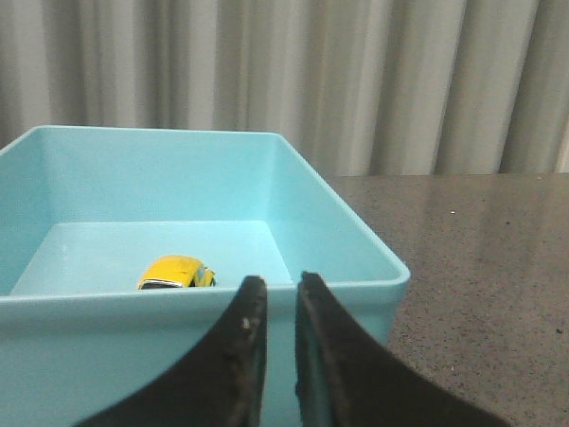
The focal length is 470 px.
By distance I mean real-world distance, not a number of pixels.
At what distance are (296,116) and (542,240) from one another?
357mm

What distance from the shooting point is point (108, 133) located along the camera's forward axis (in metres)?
0.452

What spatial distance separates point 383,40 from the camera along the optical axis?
682mm

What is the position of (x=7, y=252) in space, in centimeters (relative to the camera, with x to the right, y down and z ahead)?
(-20.6, 2.9, 35.1)

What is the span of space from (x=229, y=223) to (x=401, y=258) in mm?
186

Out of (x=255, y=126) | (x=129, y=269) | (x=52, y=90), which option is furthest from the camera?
(x=255, y=126)

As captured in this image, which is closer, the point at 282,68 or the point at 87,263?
the point at 87,263

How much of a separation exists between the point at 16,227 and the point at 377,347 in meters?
0.371

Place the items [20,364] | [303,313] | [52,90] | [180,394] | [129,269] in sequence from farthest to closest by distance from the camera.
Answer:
1. [52,90]
2. [129,269]
3. [20,364]
4. [303,313]
5. [180,394]

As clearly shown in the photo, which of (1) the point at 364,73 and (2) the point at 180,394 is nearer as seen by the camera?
(2) the point at 180,394

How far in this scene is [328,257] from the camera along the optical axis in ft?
1.068

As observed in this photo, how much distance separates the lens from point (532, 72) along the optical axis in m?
0.775

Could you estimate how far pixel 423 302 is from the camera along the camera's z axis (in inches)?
15.85

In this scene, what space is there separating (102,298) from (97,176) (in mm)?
310

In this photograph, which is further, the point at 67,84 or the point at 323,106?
the point at 323,106

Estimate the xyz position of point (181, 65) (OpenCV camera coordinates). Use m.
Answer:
(-0.146, -0.208, 0.653)

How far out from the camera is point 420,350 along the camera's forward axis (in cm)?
34.1

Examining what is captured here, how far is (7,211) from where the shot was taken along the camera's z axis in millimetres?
353

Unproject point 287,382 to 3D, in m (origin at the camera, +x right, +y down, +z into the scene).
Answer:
(0.001, 0.080, 0.226)

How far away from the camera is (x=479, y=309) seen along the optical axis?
0.402 m

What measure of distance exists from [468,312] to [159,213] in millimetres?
311

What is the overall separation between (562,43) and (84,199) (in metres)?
0.761

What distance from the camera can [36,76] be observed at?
585 millimetres
